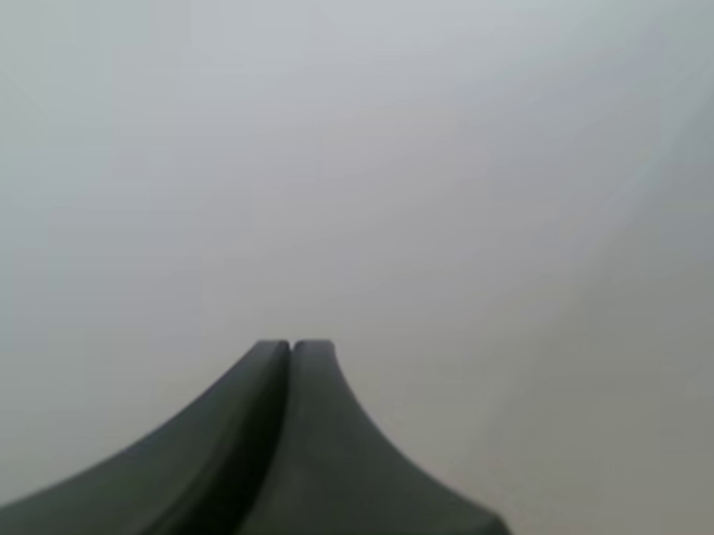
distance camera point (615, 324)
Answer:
About 573 millimetres from the camera.
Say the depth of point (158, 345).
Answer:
Depth: 538 millimetres.
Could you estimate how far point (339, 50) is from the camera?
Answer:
I'd say 530 millimetres.
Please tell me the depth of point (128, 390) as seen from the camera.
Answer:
540 millimetres or so.
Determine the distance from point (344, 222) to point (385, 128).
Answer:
approx 91 millimetres
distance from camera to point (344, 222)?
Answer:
The camera is 543 millimetres from point (344, 222).
